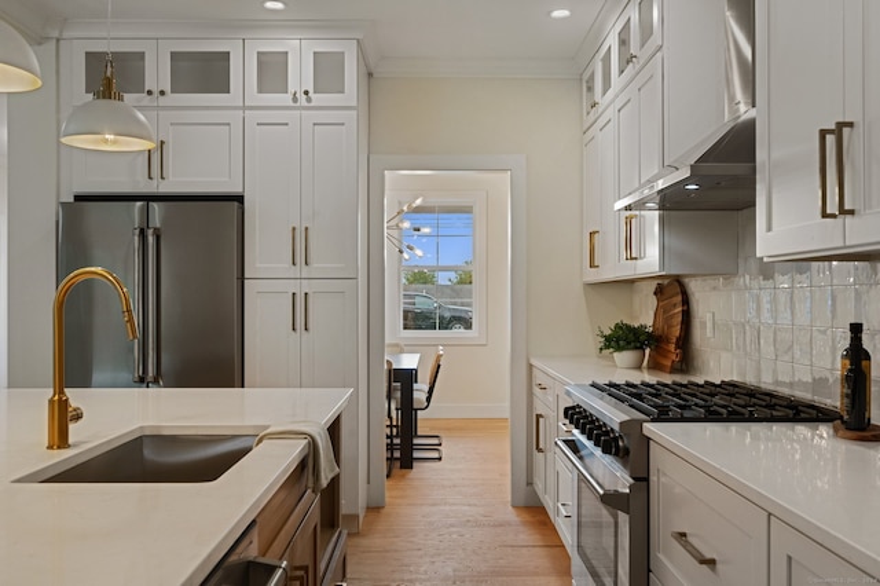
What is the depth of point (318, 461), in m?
1.77
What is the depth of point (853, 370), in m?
1.70
